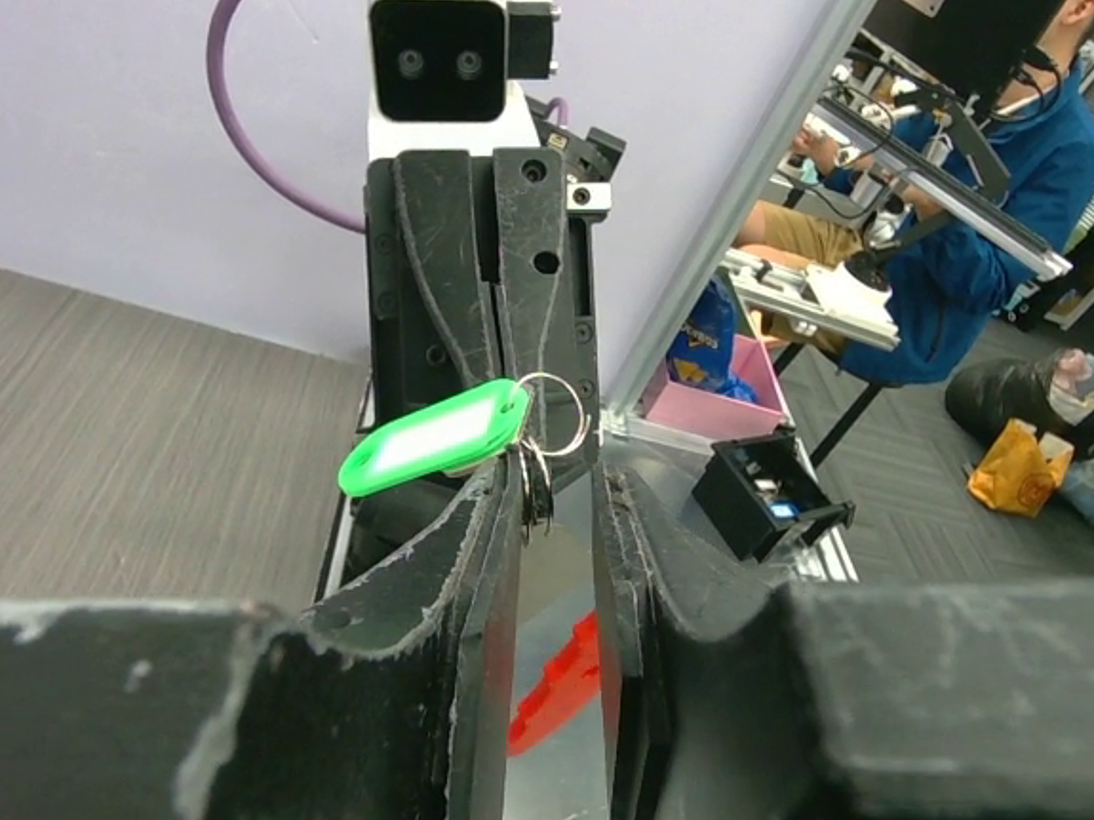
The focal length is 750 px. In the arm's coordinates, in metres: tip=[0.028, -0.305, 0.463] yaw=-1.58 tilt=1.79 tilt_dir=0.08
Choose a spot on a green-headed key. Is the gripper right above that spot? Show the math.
Green-headed key: pixel (438, 438)
Going straight down, the gripper lands: below the image
Offset right in the image ≈ -0.024 m
Offset up in the image ≈ 0.011 m
Image right, in the arm's axes = (cos(yaw), sin(yaw)) = (cos(-1.58), sin(-1.58)) = (-0.009, -1.000)
Image up, in the arm's axes = (-sin(yaw), cos(yaw)) = (1.000, -0.009)
Move = offset right · image right + offset up · image up = -0.024 · (-0.009, -1.000) + 0.011 · (1.000, -0.009) = (0.011, 0.024) m
New position = tip + move = (0.028, -0.305) + (0.011, 0.024) = (0.039, -0.281) m
Distance to move = √(0.011² + 0.024²) = 0.026 m
Lined up (within 0.02 m)? 0.026 ≥ 0.02, so no
